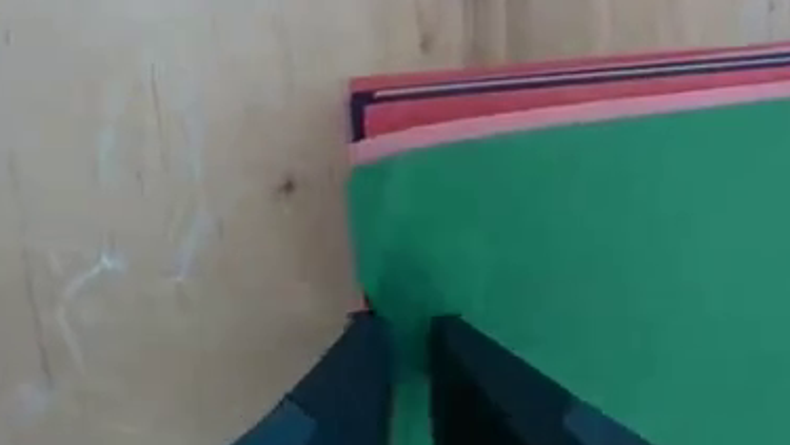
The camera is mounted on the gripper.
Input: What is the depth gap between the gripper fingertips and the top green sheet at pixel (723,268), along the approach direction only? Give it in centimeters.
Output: about 0.5 centimeters
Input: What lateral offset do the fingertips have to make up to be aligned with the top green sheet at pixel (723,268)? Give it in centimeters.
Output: right: 5.1 centimeters
